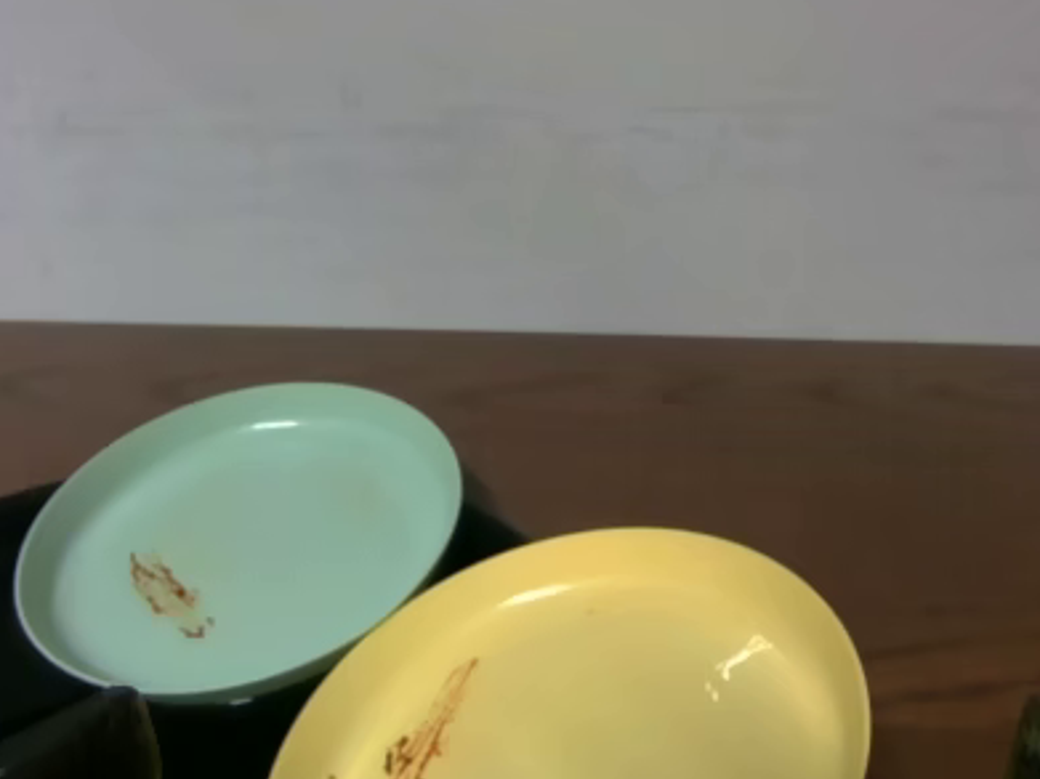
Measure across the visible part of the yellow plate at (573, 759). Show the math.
Actual size: about 18.4 cm
Edges: (291, 732), (868, 732)
Size in the image = 868 - 291 = 577 px
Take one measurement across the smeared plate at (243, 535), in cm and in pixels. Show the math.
Actual size: about 18.6 cm
Edges: (22, 616), (458, 471)
Size in the image = sqrt((458 - 22)^2 + (616 - 471)^2) = 459 px
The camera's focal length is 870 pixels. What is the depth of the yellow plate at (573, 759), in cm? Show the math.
Distance = focal length * actual size / size in the image = 870 * 18.4 / 577 = 27.7 cm
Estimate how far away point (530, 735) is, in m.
0.283
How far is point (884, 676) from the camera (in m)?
0.326
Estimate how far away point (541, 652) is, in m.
0.311
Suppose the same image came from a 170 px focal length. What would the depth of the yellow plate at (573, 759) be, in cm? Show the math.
Distance = focal length * actual size / size in the image = 170 * 18.4 / 577 = 5.4 cm
